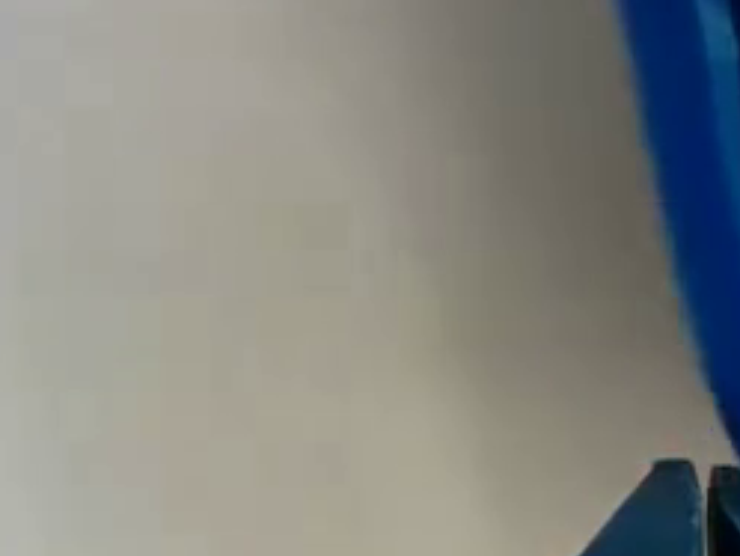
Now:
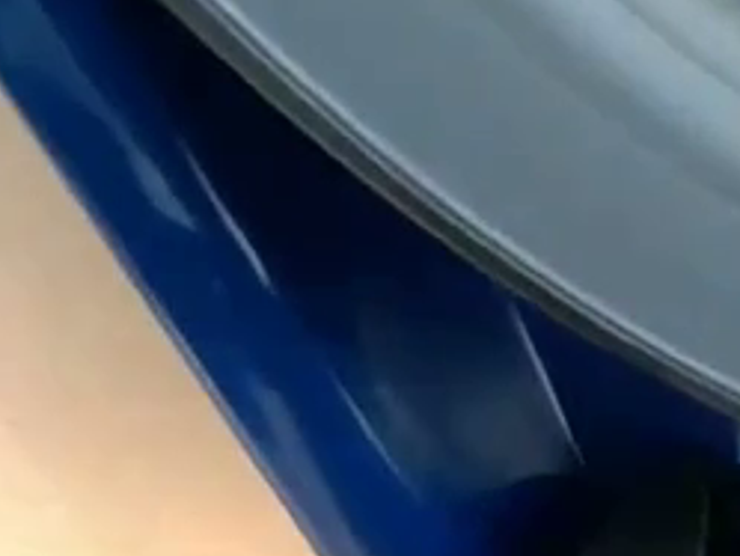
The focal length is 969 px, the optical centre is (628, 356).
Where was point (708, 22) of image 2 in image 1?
out of view
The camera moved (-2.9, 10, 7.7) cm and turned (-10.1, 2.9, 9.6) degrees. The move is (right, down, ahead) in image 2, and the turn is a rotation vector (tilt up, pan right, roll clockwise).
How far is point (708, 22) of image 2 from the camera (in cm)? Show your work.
In image 1: out of view, so can't triangulate
Depth by eye: about 9.4 cm
